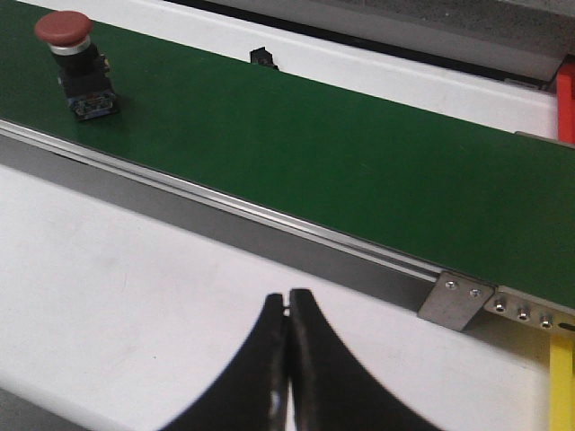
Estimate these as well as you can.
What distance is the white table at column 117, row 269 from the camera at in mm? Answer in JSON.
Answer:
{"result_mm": 356}
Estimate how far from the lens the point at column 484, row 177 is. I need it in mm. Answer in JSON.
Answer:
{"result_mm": 334}
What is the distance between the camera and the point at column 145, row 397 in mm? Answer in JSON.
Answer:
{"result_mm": 300}
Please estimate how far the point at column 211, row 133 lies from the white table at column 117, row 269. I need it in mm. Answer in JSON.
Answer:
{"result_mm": 133}
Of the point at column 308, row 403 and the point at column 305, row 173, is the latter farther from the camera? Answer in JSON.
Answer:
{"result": true}
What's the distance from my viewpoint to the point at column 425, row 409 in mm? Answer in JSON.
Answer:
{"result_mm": 299}
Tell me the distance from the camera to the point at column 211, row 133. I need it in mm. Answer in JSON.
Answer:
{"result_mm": 352}
